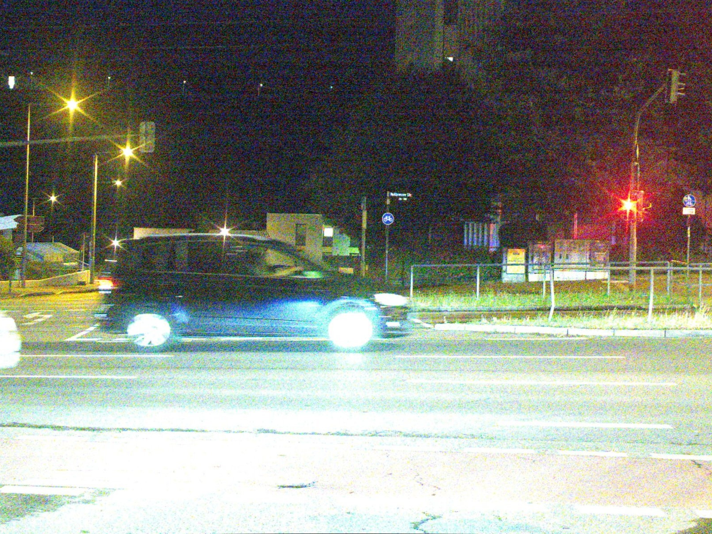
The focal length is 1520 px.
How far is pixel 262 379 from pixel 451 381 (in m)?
2.14

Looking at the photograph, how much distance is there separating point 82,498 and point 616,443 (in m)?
5.02

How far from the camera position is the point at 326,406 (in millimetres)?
14726

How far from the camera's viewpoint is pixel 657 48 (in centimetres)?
5640

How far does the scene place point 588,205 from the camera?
5156 cm

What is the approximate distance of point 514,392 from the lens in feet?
53.1

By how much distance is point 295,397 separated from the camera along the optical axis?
50.9 ft

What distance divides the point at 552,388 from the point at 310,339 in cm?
498

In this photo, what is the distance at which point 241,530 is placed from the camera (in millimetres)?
8373

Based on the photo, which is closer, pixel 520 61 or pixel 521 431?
pixel 521 431

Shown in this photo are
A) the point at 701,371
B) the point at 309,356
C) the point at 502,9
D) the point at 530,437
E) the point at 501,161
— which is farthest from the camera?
the point at 502,9

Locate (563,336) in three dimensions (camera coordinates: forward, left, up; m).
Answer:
(23.99, -3.25, -1.09)

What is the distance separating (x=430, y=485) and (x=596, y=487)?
1112 mm

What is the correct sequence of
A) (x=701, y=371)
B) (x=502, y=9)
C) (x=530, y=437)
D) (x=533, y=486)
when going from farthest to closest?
(x=502, y=9) > (x=701, y=371) > (x=530, y=437) > (x=533, y=486)

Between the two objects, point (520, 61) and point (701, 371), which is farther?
point (520, 61)

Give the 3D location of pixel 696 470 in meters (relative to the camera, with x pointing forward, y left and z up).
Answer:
(11.05, -2.46, -1.46)

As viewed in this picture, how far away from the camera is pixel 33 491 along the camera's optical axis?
9409 millimetres

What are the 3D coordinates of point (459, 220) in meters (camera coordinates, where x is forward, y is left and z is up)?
(71.49, -4.86, 2.13)

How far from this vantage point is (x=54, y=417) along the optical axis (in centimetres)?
1342

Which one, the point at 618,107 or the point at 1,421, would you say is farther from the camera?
the point at 618,107

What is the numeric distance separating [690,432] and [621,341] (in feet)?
31.6

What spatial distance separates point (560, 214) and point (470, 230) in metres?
20.4

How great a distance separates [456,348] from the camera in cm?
2155
